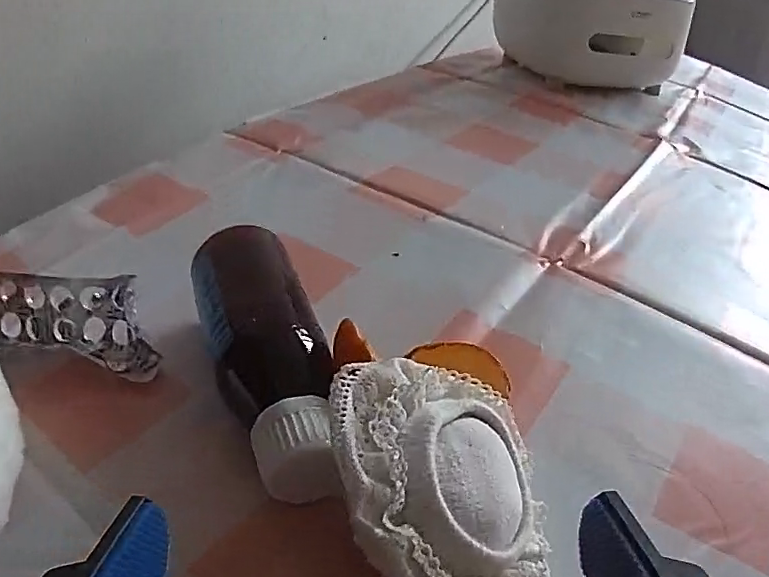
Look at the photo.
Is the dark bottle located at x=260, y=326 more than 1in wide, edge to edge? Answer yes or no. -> yes
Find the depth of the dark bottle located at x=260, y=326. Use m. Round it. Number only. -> 0.21
